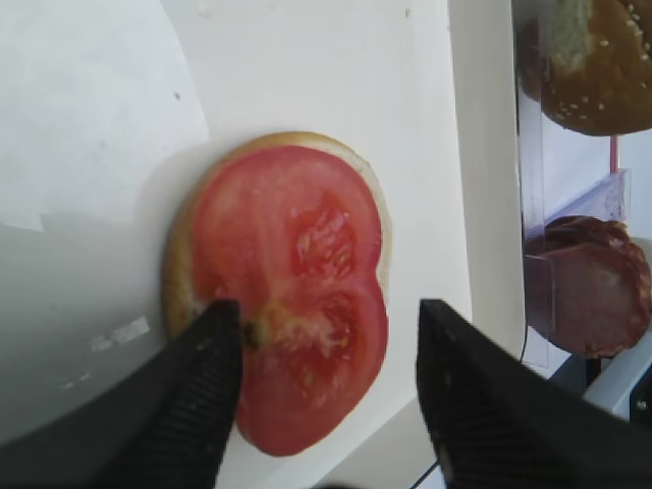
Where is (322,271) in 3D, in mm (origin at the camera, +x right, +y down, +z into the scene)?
(-1, 15, 145)

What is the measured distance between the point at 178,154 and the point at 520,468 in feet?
0.37

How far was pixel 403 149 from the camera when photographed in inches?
8.01

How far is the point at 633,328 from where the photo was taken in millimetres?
221

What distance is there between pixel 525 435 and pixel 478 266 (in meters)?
0.18

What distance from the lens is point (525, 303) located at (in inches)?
9.53

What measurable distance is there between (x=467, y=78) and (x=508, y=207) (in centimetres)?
6.0

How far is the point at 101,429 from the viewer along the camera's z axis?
0.07 m

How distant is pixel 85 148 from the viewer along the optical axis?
0.405 ft

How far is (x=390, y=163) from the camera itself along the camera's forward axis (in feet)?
0.65

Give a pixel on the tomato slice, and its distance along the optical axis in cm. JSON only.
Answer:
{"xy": [290, 290], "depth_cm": 14.0}

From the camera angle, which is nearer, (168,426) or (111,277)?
(168,426)

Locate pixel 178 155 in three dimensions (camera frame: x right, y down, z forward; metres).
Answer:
(-0.041, -0.018, 0.140)

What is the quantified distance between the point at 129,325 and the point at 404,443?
132 mm

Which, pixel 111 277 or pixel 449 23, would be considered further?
pixel 449 23

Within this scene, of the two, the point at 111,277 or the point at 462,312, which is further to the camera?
the point at 462,312

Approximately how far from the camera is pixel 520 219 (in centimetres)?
22.5

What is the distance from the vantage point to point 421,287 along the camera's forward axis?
0.22 metres
